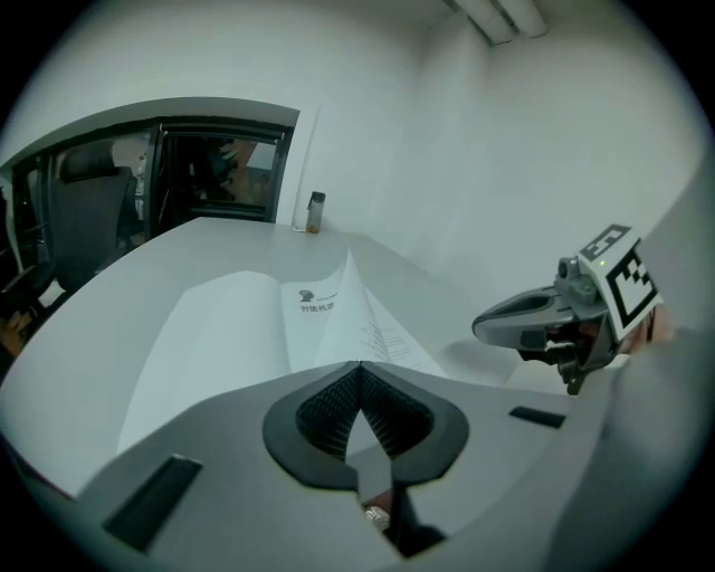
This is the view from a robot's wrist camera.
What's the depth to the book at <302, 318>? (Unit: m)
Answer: Approx. 0.230 metres
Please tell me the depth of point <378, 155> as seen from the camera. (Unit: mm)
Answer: Approx. 867 millimetres
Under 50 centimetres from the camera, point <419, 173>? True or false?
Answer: False
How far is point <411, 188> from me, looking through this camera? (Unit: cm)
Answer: Approx. 79.7 centimetres
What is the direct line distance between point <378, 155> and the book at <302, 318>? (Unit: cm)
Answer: Approx. 104.7 centimetres
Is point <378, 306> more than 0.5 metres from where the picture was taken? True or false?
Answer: False
